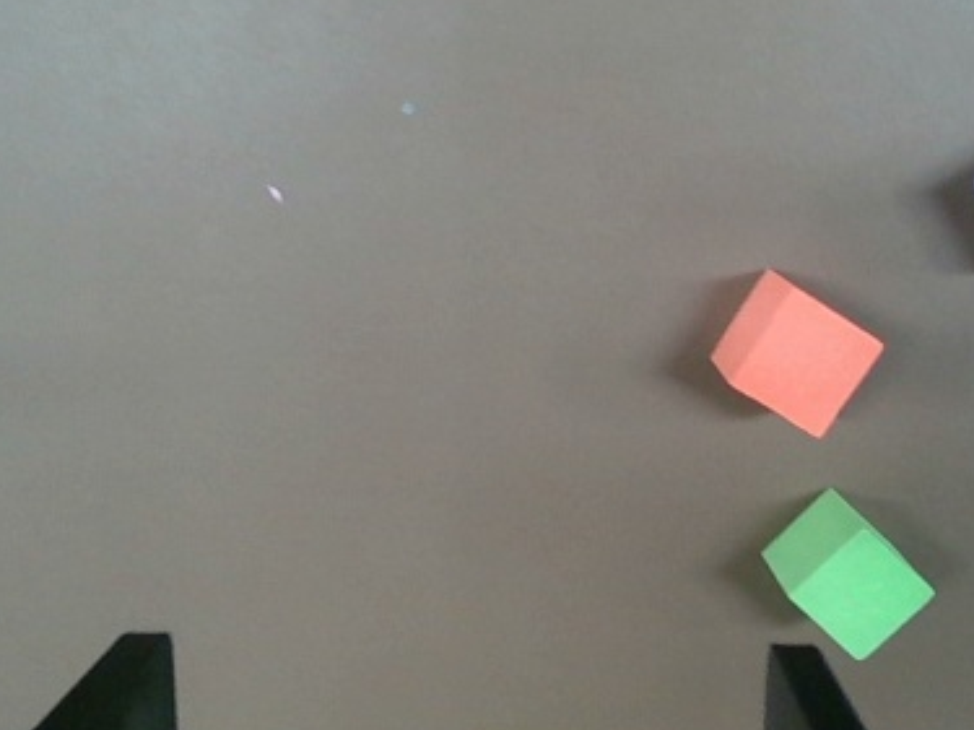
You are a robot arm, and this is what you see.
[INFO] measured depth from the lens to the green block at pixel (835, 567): 561 mm
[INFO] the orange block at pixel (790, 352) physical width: 75 mm
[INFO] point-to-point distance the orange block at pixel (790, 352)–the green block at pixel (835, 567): 128 mm
